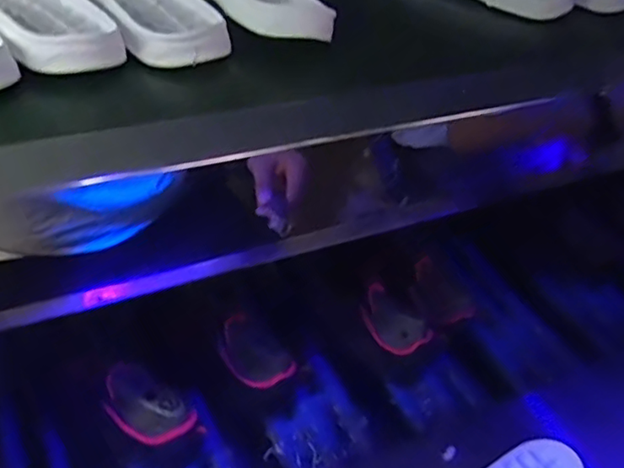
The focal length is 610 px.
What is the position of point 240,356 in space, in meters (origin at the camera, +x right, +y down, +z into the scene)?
(-0.072, 0.123, 0.609)

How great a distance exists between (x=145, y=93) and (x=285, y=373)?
0.32 m

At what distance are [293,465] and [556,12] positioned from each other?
49.6 centimetres

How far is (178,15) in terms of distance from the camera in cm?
43.4

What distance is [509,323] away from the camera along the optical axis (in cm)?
78.1

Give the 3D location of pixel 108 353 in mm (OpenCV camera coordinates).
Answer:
(-220, 129, 647)

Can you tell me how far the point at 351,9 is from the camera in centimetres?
75.4

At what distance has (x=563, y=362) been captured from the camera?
30.93 inches

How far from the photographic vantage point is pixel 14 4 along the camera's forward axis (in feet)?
1.37

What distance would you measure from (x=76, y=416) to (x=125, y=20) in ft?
1.35

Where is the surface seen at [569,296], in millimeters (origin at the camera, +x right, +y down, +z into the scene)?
(345, 84, 835)

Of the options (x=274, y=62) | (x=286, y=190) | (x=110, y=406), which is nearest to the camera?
(x=274, y=62)

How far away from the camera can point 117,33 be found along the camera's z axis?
1.284ft

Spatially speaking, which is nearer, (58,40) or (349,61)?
(58,40)

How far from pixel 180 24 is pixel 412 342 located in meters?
0.40

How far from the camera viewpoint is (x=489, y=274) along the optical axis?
2.721 feet

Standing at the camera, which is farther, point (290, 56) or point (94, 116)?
point (290, 56)

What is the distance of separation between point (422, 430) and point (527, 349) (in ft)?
0.63

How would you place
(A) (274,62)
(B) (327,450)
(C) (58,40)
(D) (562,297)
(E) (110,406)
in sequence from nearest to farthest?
(C) (58,40)
(A) (274,62)
(E) (110,406)
(B) (327,450)
(D) (562,297)

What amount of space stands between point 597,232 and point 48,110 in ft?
2.49

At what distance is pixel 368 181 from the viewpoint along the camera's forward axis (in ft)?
3.00

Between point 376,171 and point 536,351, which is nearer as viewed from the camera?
point 536,351

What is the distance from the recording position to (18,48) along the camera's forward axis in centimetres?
36.4
